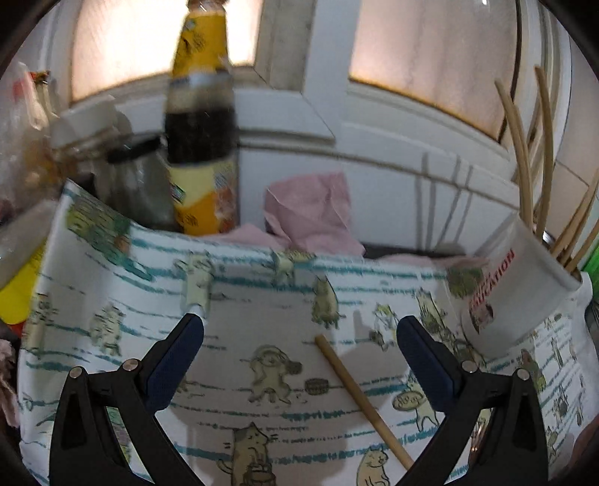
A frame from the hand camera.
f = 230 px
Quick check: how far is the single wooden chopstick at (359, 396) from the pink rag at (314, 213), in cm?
About 15.4 cm
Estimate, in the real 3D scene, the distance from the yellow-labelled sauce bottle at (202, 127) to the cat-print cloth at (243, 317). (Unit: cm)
About 14.3 cm
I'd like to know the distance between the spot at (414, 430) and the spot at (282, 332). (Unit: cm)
About 12.6 cm
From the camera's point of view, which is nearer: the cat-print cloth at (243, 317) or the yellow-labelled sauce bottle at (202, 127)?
The yellow-labelled sauce bottle
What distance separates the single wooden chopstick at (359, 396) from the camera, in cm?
About 12.9 cm
